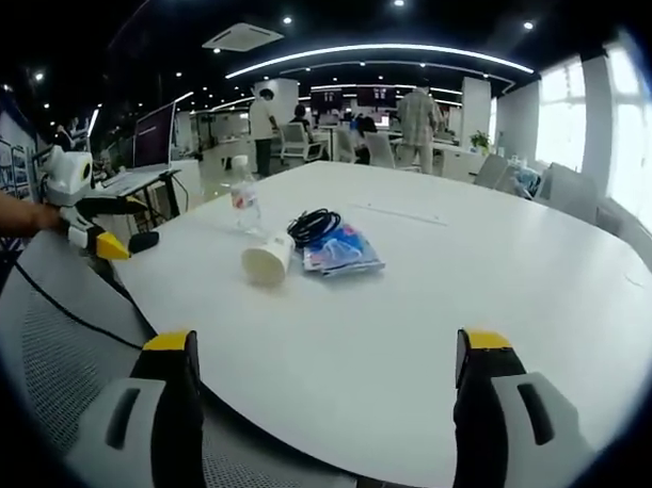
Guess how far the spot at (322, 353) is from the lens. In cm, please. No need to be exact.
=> Depth: 24 cm.
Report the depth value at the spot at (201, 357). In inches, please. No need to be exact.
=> It's 9 in away.
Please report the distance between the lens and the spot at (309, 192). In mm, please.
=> Around 752 mm.
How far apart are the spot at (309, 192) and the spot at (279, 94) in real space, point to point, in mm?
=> Close to 5764 mm.
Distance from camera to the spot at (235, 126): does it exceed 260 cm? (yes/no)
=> yes
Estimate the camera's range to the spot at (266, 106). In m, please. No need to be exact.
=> The camera is 3.10 m from the spot at (266, 106).
